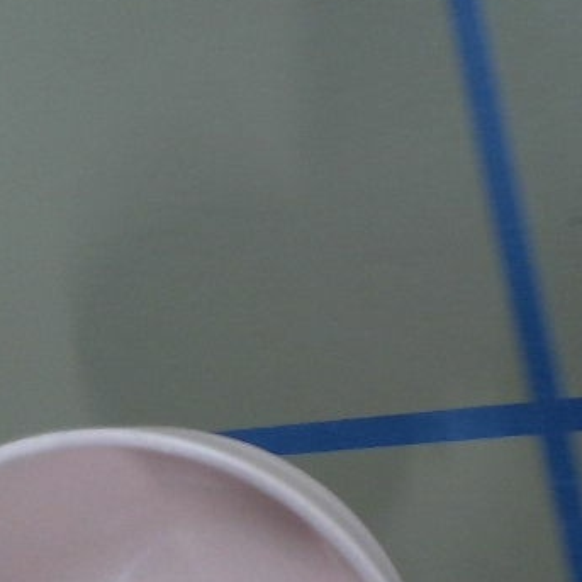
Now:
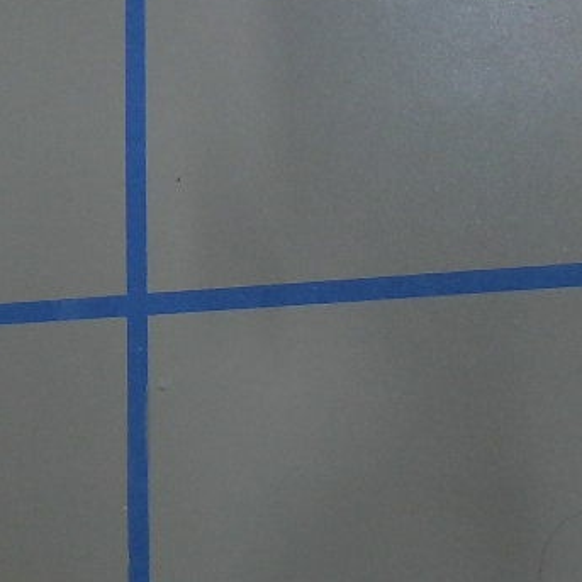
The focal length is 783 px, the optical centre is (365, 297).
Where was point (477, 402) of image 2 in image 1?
out of view
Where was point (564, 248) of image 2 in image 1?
out of view
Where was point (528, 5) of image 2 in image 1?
out of view
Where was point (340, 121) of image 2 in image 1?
out of view
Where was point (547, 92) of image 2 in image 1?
out of view
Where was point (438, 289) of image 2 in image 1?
out of view
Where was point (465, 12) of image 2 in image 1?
out of view
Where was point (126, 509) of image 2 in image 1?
out of view
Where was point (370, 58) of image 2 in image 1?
out of view
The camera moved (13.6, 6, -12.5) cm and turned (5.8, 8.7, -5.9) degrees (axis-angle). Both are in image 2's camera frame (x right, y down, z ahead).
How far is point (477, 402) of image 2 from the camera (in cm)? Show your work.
Match in image 1: out of view, so can't triangulate
Estimated depth: about 33.5 cm
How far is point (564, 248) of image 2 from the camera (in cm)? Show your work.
Match in image 1: out of view, so can't triangulate
Estimated depth: about 33.6 cm
